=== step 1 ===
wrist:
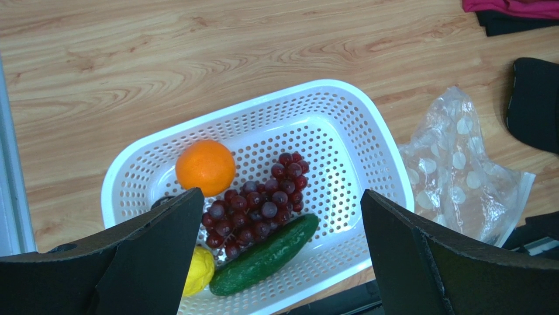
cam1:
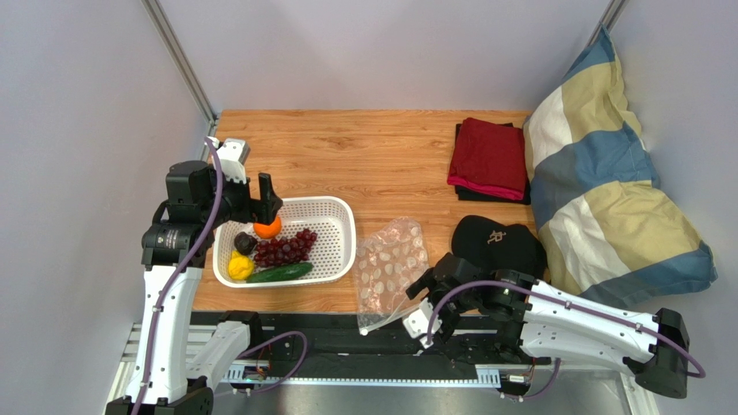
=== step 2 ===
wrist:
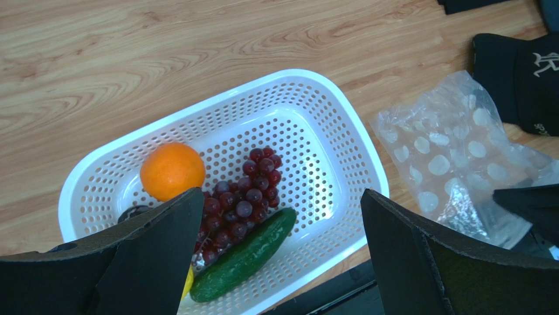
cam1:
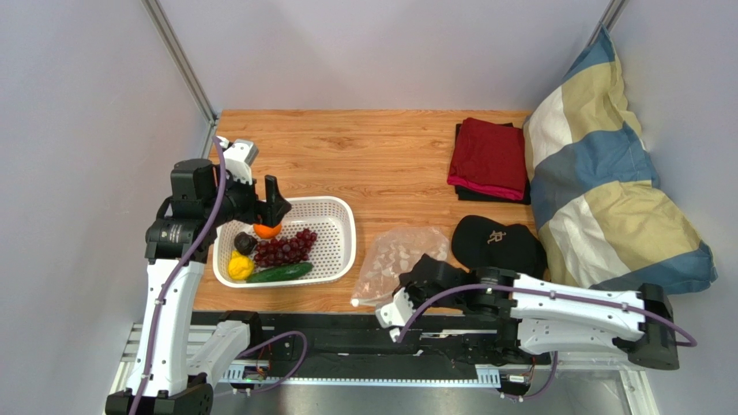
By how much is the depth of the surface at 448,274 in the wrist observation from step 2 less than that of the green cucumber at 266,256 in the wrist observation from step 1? 11.8 inches
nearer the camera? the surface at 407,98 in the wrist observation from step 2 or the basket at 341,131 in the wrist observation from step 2 the basket at 341,131 in the wrist observation from step 2
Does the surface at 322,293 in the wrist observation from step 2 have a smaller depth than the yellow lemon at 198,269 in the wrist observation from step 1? no
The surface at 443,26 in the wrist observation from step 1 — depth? approx. 20.2 inches
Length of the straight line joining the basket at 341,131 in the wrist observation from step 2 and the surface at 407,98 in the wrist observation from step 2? approx. 6.9 inches
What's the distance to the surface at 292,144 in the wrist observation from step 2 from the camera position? approx. 17.1 inches
